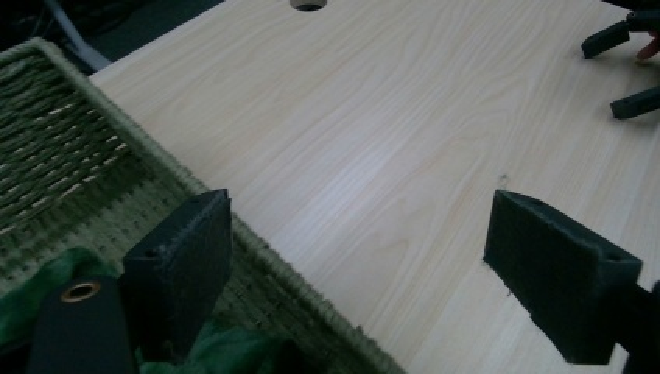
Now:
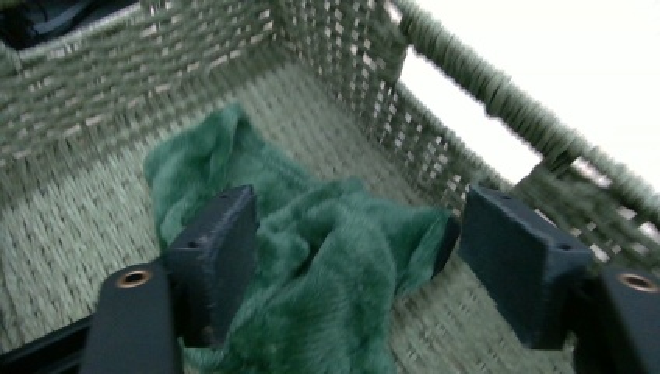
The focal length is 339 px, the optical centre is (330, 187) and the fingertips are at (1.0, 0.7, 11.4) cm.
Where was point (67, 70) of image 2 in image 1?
out of view
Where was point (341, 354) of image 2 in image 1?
out of view
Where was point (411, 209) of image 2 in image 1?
[249, 340]
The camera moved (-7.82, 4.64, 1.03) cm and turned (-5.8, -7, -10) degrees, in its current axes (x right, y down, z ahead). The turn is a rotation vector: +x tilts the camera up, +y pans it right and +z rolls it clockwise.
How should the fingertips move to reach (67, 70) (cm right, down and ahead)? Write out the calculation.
Match in image 1: out of view, so can't triangulate
Depth ≈ 22.6 cm
Right of the camera ≈ -17.7 cm
Down from the camera ≈ -7.8 cm
From the fingertips = (right, down, depth) - fingertips = (-17.7, -7.8, 22.6) - (1.0, 0.7, 11.4) = (-18.7, -8.5, 11.2) cm
Between the fingers? no
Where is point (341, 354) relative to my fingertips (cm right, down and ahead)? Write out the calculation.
Match in image 1: out of view, so can't triangulate
Depth ≈ 14.8 cm
Right of the camera = (x - centre x) · depth / focal length = (341 - 330) · 14.8 / 339 = 0.5 cm
Down from the camera = (y - centre y) · depth / focal length = (354 - 187) · 14.8 / 339 = 7.3 cm
From the fingertips = (right, down, depth) - fingertips = (0.5, 7.3, 14.8) - (1.0, 0.7, 11.4) = (-0.5, 6.6, 3.4) cm
Between the fingers? no
